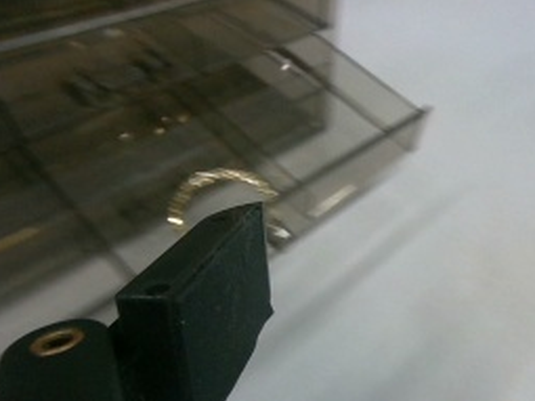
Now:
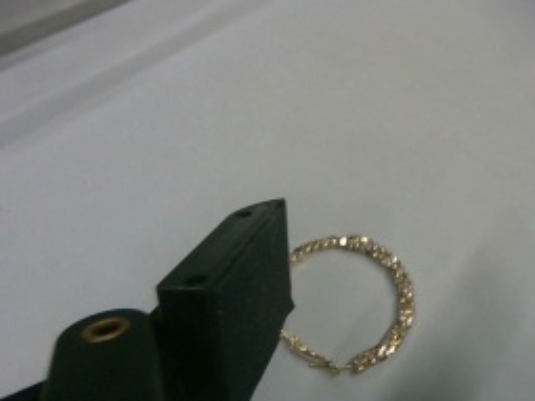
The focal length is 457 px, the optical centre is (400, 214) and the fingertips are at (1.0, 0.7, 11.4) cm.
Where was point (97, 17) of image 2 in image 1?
[307, 237]
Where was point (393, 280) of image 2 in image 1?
out of view
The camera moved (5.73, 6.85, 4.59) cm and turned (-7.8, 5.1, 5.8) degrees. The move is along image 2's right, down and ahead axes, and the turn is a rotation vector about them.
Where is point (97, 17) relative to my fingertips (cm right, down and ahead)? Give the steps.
Same point in image 1: (307, 237)
Lens distortion: small
Without the rotation = (307, 237) rotated by (7.8, -5.1, -5.8) degrees = (263, 186)
Shift in y = 186 - 17 = 169 px
Pixels from centre = 186 - 214 = -28 px
Depth = (focal length * move down - pixels from centre * move ahead) / shift = (457 * 6.85 - (-28) * 4.59) / 169 = (3130.45 - (-128.52)) / 169 = 3258.97 / 169 = 19.3 cm
Right of the camera: about -13.0 cm
Down from the camera: about -8.4 cm
From the fingertips = (right, down, depth) - fingertips = (-13.0, -8.4, 19.3) - (1.0, 0.7, 11.4) = (-14.0, -9.1, 7.9) cm
Between the fingers? no
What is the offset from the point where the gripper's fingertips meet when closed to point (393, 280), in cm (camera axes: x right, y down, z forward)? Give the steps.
Same point in image 1: out of view, so can't triangulate
Depth by eye: about 14.7 cm
Right of the camera = (x - centre x) * depth / focal length = (393 - 400) * 14.7 / 457 = -0.2 cm
Down from the camera = (y - centre y) * depth / focal length = (280 - 214) * 14.7 / 457 = 2.1 cm
From the fingertips = (right, down, depth) - fingertips = (-0.2, 2.1, 14.7) - (1.0, 0.7, 11.4) = (-1.2, 1.4, 3.3) cm
Between the fingers? no
